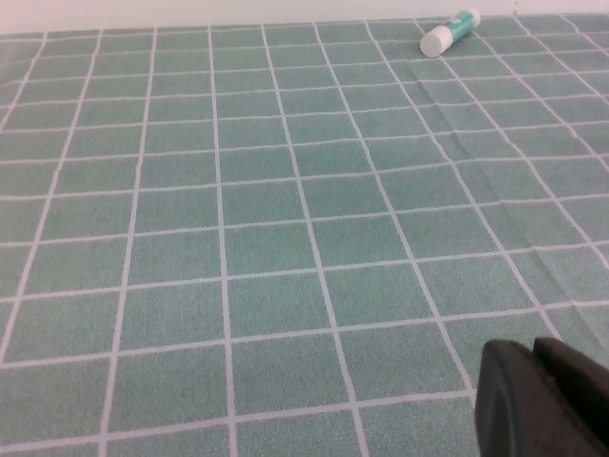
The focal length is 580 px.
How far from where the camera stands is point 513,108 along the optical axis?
1.401 feet

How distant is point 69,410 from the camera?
226mm

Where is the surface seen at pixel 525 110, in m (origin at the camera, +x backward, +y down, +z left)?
(-0.423, -0.090, -0.159)

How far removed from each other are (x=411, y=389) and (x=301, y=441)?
5.0 cm

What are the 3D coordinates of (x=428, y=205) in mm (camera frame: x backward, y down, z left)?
(-333, -17, -70)

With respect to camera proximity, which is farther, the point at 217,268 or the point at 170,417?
the point at 217,268

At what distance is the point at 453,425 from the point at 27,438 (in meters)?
0.160

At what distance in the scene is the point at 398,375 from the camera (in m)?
0.240

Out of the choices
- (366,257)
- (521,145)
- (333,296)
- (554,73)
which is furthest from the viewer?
(554,73)

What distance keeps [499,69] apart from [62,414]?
16.35 inches

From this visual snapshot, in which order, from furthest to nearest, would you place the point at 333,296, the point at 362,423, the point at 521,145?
the point at 521,145, the point at 333,296, the point at 362,423

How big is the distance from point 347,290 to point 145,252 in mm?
106

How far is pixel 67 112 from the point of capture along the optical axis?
41.4cm

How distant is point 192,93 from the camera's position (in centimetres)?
44.0

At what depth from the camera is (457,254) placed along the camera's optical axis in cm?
29.9

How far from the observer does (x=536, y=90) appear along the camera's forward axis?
0.449 m

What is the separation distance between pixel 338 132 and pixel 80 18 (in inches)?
11.63

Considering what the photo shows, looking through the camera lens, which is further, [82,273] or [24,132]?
[24,132]

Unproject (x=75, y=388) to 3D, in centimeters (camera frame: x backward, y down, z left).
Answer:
(-23.3, 6.2, 9.2)

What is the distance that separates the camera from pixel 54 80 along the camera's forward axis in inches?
17.94

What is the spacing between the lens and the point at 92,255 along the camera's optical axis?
29.6 centimetres

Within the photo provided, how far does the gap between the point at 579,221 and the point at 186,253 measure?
215mm

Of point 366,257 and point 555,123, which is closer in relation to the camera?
point 366,257
